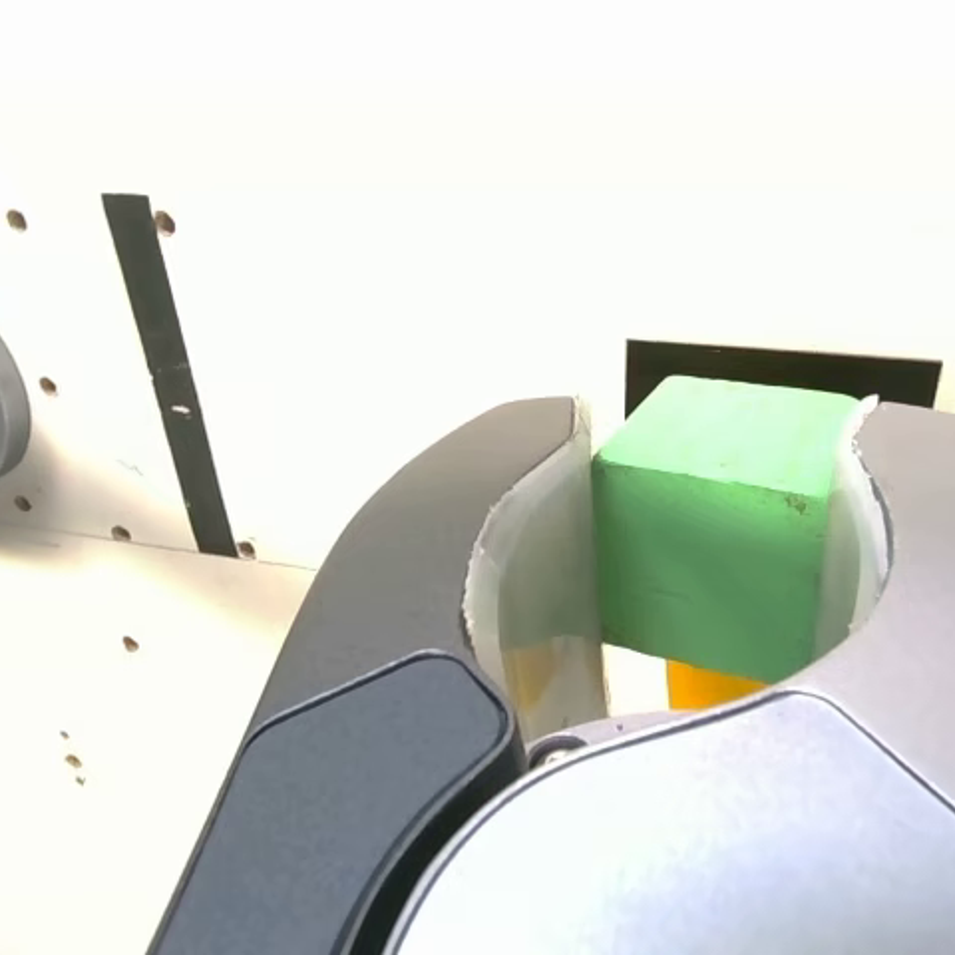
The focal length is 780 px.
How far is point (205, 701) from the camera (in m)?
0.39
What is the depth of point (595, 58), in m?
0.22
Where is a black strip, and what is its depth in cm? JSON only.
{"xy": [130, 219], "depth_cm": 27.6}
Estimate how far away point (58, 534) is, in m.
0.36
